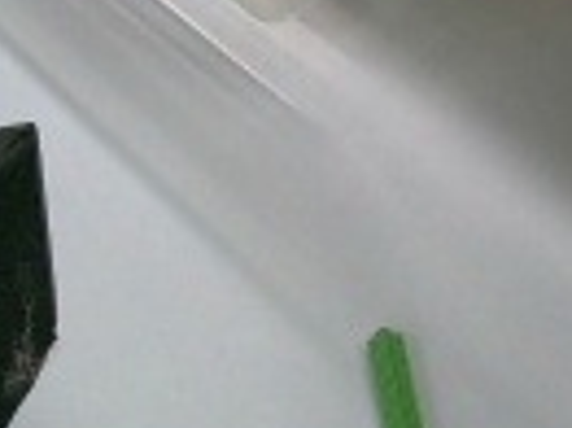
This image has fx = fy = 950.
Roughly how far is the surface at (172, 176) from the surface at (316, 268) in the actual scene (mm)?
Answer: 38 millimetres.
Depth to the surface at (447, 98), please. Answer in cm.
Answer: 20.4 centimetres.
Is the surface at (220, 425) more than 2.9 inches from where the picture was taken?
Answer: Yep.
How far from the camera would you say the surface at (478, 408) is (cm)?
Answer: 17.3 centimetres.
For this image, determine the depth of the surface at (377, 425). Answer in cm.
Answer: 17.4 centimetres.
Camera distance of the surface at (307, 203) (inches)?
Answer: 7.7 inches.
